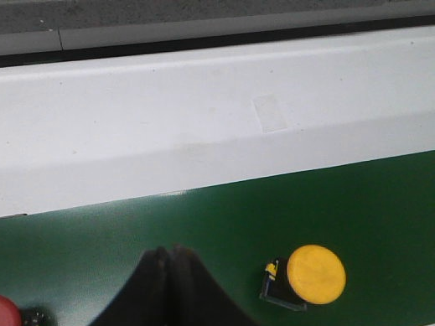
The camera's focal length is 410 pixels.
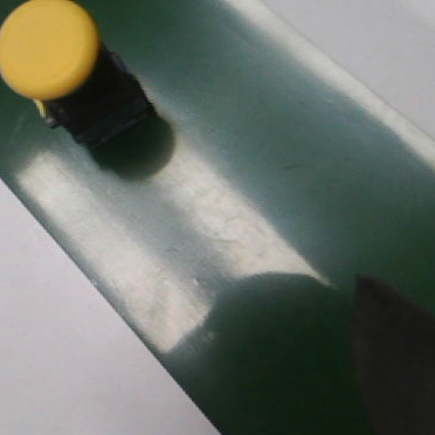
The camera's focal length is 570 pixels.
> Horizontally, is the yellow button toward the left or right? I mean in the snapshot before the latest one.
Right.
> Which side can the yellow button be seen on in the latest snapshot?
Left.
